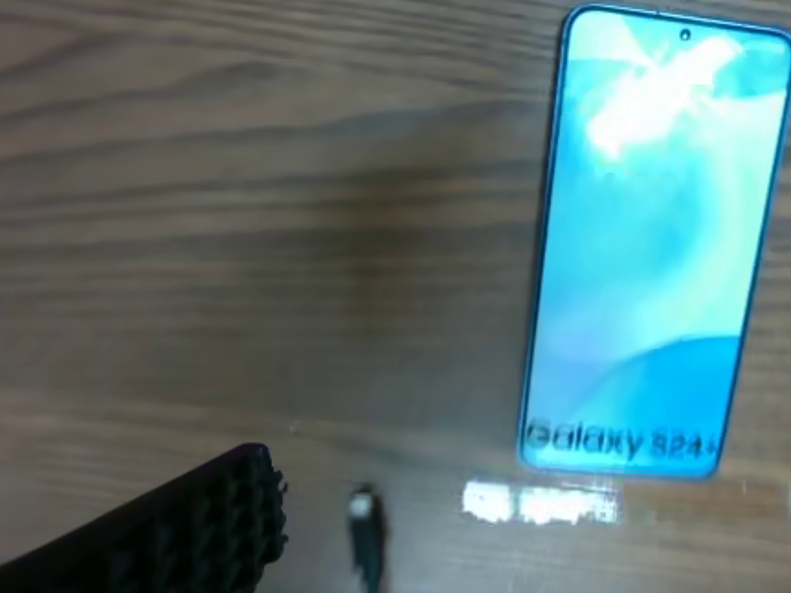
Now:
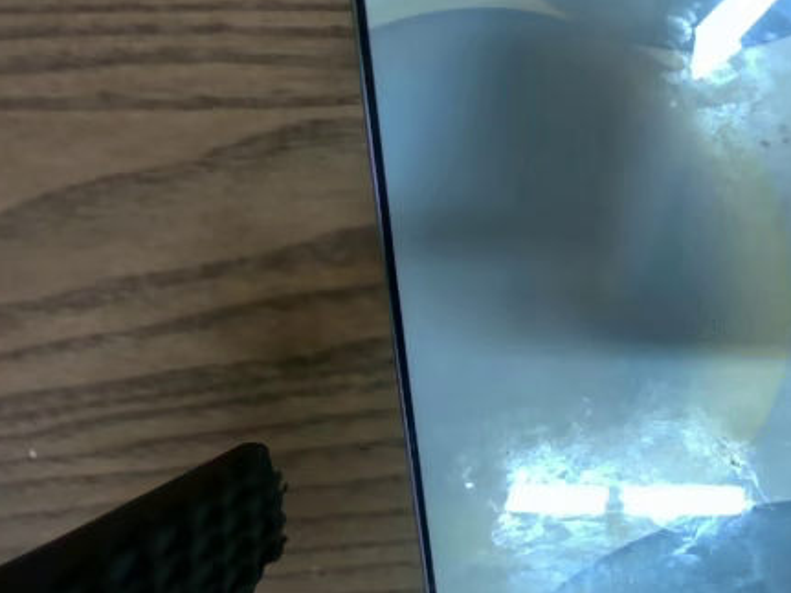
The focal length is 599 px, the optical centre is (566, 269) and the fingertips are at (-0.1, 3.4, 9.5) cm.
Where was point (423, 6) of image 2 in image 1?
[593, 54]
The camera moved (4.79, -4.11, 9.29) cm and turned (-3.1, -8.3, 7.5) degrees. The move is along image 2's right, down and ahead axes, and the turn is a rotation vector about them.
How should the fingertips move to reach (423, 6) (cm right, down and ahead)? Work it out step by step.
In image 1: (593, 54)
Lens distortion: small
Corrected for the turn = (593, 54) rotated by (3.1, 8.3, -7.5) degrees = (651, 6)
Parallax in x = 651 - 423 = 228 px
Pixels from centre = 651 - 566 = 85 px
Depth = (focal length * move right - pixels from centre * move ahead) / parallax = (599 * 4.79 - 85 * 9.29) / 228 = (2869.21 - 789.65) / 228 = 2079.56 / 228 = 9.1 cm
Right of the camera = (x - centre x) * depth / focal length = (423 - 566) * 9.1 / 599 = -2.2 cm
Down from the camera = (y - centre y) * depth / focal length = (6 - 269) * 9.1 / 599 = -4.0 cm
From the fingertips = (right, down, depth) - fingertips = (-2.2, -4.0, 9.1) - (-0.1, 3.4, 9.5) = (-2.1, -7.4, -0.4) cm
If I closed now, would that point be between the fingertips? no
